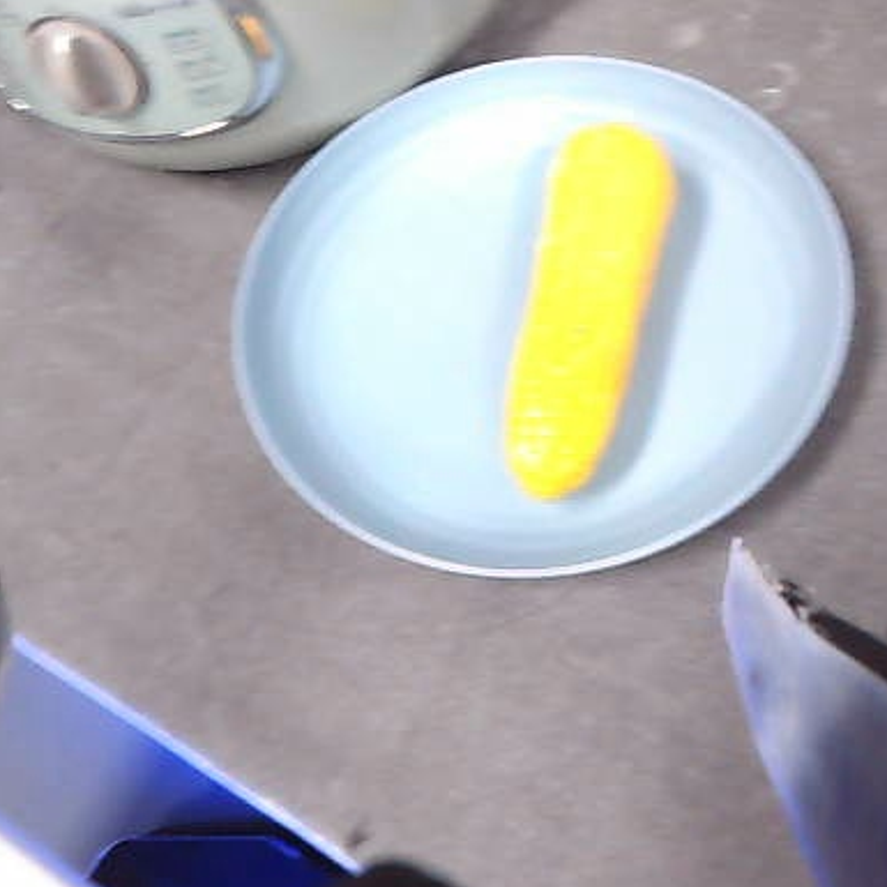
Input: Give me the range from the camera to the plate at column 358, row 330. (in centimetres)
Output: Approximately 37.4 centimetres.
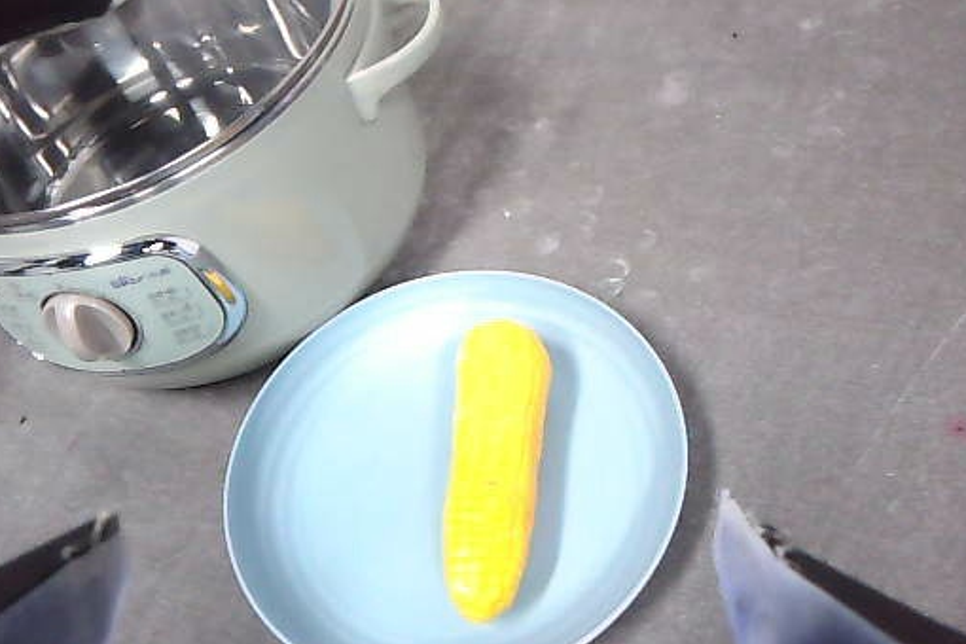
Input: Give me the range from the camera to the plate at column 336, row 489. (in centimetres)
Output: Approximately 38.9 centimetres.
